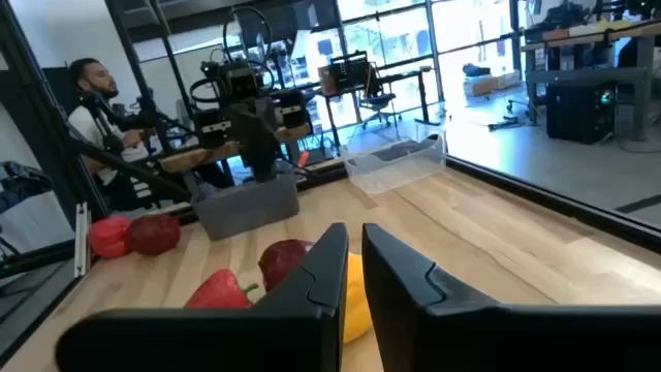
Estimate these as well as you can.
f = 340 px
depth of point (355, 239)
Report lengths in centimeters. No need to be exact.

The camera is 50 centimetres from point (355, 239).

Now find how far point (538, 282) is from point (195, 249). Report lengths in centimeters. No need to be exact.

My estimate is 52 centimetres.

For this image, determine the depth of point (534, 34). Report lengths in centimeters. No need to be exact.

332 centimetres, roughly.

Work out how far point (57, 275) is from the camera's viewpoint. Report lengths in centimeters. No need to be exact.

63 centimetres from the camera.

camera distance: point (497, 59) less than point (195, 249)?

no

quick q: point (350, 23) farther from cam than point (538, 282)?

yes

